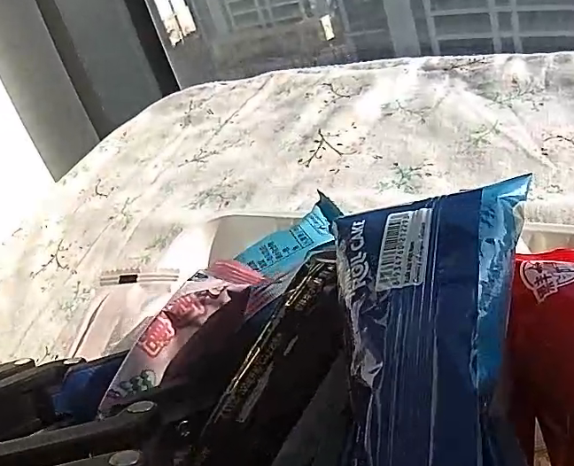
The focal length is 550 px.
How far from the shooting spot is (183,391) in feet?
0.486

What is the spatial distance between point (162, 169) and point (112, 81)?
8.97 inches

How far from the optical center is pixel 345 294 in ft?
0.405

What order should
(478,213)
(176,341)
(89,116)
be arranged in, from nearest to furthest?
(478,213) < (176,341) < (89,116)

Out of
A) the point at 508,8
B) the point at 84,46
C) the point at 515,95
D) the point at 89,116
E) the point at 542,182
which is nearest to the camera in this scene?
the point at 542,182

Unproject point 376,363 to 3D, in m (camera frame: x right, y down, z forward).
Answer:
(0.017, 0.026, 0.105)

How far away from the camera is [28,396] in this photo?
5.98 inches

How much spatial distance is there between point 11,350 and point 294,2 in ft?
1.303

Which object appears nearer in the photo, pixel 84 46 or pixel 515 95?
pixel 515 95

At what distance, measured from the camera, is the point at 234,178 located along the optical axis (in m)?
0.366

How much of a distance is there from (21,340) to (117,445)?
0.765ft

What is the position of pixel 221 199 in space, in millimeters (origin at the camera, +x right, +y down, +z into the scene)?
(-42, -21, 349)

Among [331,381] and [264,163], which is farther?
[264,163]

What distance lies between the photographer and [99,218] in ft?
1.311

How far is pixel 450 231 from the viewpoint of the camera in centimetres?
11.6

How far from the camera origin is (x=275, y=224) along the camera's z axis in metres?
0.251

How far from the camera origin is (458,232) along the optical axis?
11.5 centimetres

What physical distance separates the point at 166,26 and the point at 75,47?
0.361 ft

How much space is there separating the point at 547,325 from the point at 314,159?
24.5cm

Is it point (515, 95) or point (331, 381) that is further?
point (515, 95)

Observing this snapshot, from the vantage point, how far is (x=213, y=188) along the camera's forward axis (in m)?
0.367

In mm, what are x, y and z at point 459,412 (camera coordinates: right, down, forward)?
(30, 32, 90)

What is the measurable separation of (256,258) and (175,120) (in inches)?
13.43
